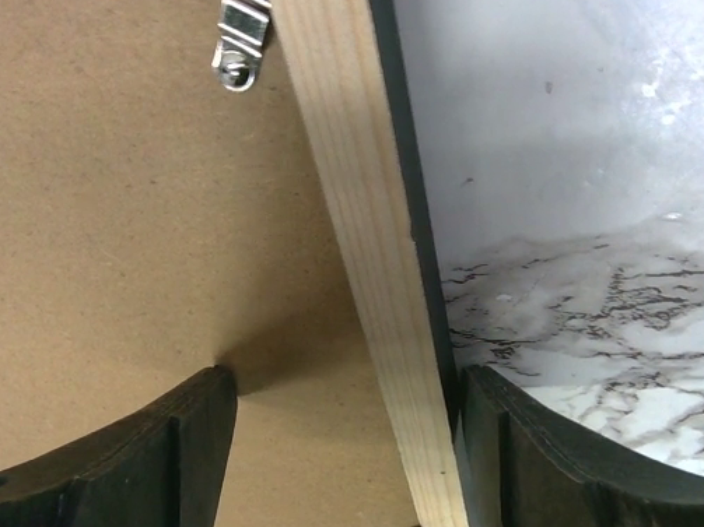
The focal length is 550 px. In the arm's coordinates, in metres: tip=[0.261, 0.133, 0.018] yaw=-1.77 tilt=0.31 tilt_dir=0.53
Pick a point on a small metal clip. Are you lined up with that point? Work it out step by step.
Small metal clip: pixel (244, 23)
Spot straight below the gripper: (350, 372)
Error right in the picture: about -0.018 m
Error up in the picture: about 0.087 m
Picture right, in the arm's axes = (cos(yaw), sin(yaw)) = (cos(-1.77), sin(-1.77)) = (-0.198, -0.980)
Picture up, in the arm's axes = (-sin(yaw), cos(yaw)) = (0.980, -0.198)
Move = error right * picture right + error up * picture up = -0.018 * (-0.198, -0.980) + 0.087 * (0.980, -0.198) = (0.089, 0.000) m
Goal = tip + move = (0.261, 0.133) + (0.089, 0.000) = (0.350, 0.133) m
Distance to move = sqrt(0.089^2 + 0.000^2) = 0.089 m
Lined up (within 0.02 m)? 0.089 >= 0.02, so no
